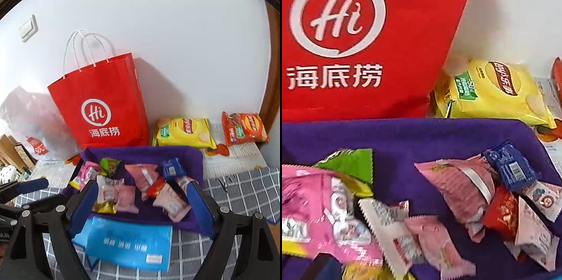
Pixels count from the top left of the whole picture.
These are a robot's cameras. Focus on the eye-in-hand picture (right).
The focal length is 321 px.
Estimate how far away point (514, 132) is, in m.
0.406
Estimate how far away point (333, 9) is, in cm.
23.0
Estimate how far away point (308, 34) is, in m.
0.240
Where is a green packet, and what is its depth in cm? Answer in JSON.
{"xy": [353, 166], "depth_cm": 27.1}
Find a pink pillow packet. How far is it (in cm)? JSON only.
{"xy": [463, 187], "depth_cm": 30.5}
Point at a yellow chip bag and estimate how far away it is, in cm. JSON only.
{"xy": [496, 93], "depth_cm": 42.3}
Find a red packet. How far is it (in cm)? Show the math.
Pixel: (500, 215)
Opposite edges: (488, 207), (518, 220)
Span in pixels = √((518 - 488)² + (220 - 207)²) = 33 px
Physical span ≈ 3.3 cm
Distance = focal length · physical span / span in pixels = 321 · 3.3 / 33 = 32.1 cm
